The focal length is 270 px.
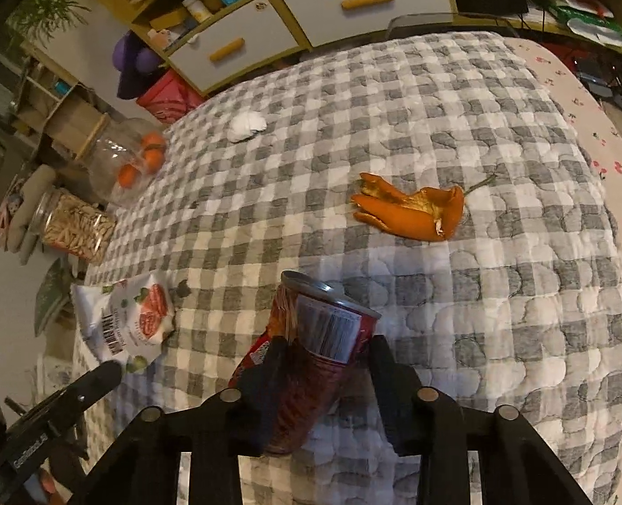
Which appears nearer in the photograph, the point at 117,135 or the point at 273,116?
the point at 273,116

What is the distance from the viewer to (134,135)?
306mm

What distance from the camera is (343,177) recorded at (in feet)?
0.609

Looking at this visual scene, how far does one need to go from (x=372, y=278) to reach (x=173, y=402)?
0.181 metres

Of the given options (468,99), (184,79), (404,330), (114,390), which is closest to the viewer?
(404,330)

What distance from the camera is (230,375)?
0.166 m

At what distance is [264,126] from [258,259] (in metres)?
0.143

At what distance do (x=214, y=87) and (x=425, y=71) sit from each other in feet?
2.490

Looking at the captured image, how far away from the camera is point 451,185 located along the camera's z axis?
0.146 m

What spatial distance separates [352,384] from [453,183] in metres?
0.129

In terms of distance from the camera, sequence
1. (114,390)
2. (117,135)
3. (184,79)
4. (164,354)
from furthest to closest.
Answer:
(184,79)
(117,135)
(114,390)
(164,354)

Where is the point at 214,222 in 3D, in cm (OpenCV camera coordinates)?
(-8.5, -2.7, 22.9)

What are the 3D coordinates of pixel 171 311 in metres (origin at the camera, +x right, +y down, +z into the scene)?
(-0.112, 0.045, 0.197)

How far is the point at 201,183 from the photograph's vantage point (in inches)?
10.33

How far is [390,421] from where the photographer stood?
0.217ft

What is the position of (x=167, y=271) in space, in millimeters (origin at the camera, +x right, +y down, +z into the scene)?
(-135, 15, 232)

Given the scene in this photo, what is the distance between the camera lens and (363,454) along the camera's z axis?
0.363 ft

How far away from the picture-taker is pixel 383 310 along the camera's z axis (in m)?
0.139

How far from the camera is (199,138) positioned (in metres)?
0.310

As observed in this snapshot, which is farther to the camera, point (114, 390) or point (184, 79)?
point (184, 79)

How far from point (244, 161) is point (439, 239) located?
7.46 inches

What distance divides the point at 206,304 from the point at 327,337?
12.8 cm

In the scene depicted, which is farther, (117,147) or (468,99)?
(117,147)
